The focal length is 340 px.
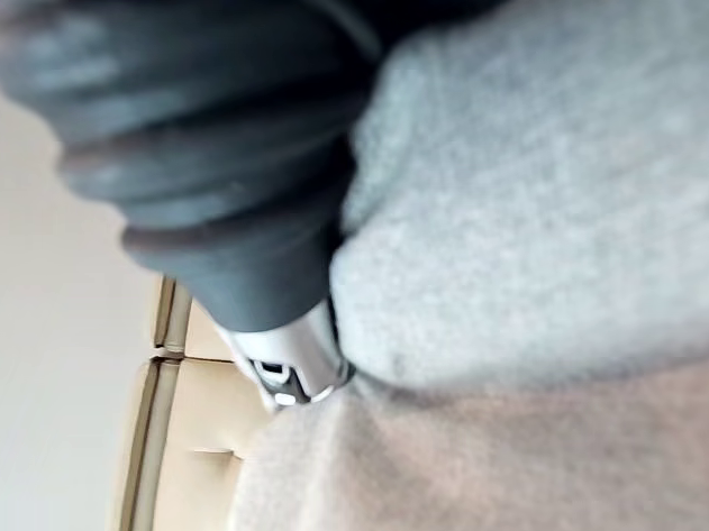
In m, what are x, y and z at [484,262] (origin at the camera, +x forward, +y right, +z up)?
(0.073, 0.028, 0.001)

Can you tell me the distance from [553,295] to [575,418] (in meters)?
0.02

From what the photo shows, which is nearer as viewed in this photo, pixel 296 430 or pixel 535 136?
pixel 535 136

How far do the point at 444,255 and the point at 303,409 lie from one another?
0.05 meters

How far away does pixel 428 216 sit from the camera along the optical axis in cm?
7.2

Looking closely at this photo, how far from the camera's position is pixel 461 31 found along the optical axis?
0.179 ft

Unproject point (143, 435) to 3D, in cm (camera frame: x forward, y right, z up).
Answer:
(79.9, -51.9, -41.7)

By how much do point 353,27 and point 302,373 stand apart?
69 mm

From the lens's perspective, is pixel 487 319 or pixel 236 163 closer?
pixel 236 163

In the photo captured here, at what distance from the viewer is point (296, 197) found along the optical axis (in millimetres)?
61

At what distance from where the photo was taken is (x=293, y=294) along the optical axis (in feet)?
0.23

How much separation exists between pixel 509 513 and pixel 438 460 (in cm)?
1.5

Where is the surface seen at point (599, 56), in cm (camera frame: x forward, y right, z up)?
(5.2, 3.7, 3.1)

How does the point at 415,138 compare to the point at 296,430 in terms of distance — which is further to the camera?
the point at 296,430

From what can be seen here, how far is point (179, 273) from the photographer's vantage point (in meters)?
0.07

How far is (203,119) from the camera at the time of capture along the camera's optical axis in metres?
0.05

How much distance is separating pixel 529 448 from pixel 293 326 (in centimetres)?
5.3

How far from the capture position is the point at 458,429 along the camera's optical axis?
0.237 ft

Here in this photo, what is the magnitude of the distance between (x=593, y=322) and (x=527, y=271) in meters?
0.01

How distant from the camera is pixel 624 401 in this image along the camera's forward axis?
63 millimetres

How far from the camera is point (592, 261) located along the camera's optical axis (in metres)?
0.06
